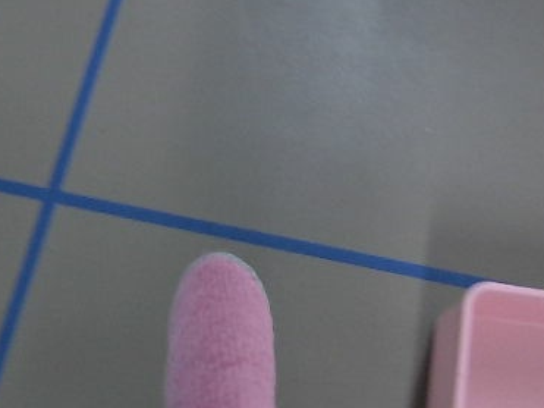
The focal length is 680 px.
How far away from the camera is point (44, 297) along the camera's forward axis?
1.597 ft

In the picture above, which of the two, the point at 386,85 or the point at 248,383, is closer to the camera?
the point at 248,383

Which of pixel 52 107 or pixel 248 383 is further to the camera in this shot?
pixel 52 107

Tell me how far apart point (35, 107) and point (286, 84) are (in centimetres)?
19.1

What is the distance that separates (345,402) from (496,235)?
0.164 metres

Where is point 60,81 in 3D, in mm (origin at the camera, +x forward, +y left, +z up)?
(521, 162, 94)

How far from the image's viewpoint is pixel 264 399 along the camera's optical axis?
0.201 metres

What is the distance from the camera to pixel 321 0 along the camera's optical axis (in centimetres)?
53.8

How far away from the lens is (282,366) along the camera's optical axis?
0.479m

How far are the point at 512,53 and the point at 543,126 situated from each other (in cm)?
6.4

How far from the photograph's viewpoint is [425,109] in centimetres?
52.0

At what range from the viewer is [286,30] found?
532mm

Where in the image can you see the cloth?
[233,404]

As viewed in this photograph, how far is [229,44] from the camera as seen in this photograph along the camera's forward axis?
20.82 inches

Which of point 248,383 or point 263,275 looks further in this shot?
point 263,275

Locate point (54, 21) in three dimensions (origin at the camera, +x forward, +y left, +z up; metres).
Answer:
(0.531, 0.170, 0.143)

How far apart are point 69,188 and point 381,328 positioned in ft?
0.817

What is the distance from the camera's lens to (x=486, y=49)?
531 mm
